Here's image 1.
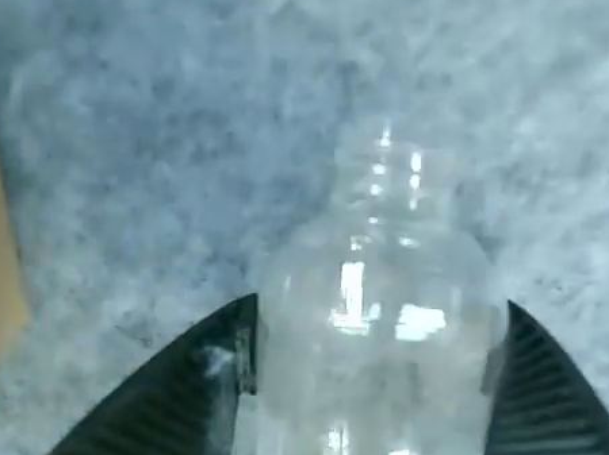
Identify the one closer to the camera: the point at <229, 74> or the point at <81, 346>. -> The point at <229, 74>
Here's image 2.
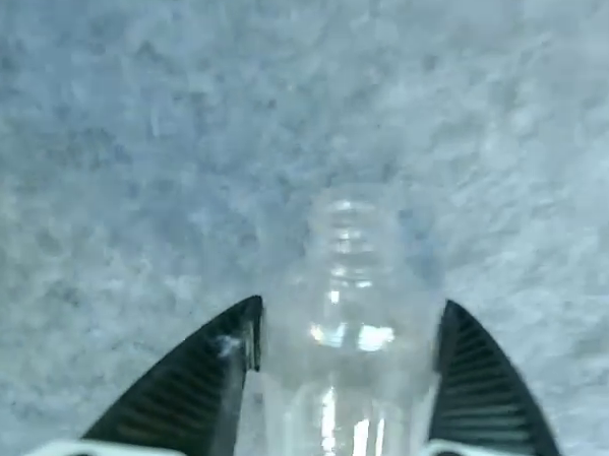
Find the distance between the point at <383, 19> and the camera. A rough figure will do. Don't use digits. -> Ten centimetres
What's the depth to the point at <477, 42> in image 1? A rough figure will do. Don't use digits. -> Ten centimetres
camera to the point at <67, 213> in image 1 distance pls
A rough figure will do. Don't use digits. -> Twelve centimetres
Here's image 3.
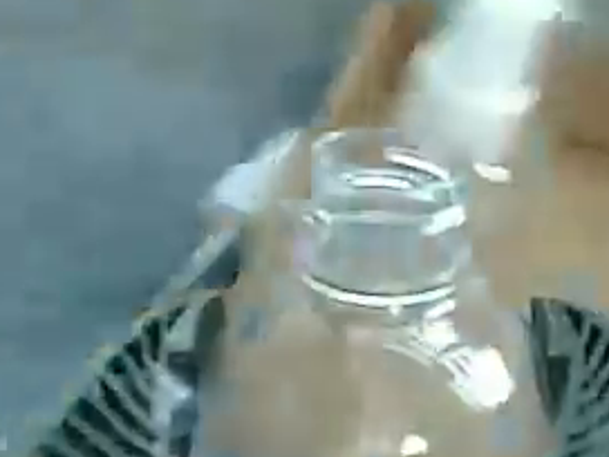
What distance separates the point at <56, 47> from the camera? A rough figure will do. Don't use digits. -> Thirty-five centimetres
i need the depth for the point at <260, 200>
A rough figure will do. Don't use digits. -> Thirty centimetres
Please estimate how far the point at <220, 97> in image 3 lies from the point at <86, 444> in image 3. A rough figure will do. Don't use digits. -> Twenty-five centimetres
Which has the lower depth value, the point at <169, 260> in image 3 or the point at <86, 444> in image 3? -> The point at <86, 444> in image 3
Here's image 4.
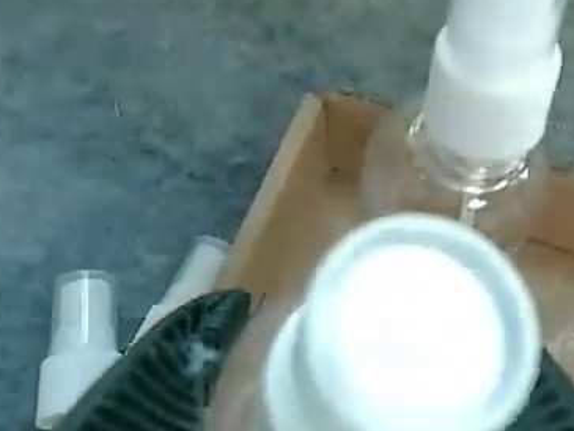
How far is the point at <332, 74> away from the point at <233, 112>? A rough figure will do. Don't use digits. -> Four centimetres
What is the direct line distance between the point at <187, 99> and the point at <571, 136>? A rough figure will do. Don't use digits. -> Fourteen centimetres
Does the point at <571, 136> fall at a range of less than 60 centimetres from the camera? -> Yes
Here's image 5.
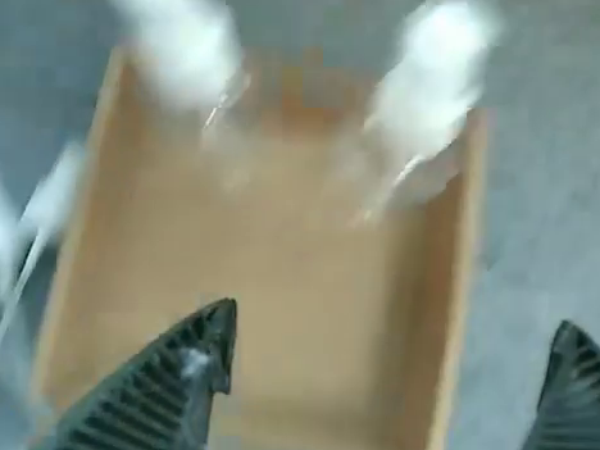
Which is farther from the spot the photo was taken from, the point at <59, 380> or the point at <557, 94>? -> The point at <557, 94>
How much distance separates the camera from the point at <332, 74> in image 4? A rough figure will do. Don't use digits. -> Twenty-six centimetres
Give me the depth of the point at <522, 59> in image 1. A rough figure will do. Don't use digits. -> Ten centimetres
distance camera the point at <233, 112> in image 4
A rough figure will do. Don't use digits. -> Twenty-five centimetres
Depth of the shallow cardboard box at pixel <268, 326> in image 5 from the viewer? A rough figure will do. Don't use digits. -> Twenty-five centimetres
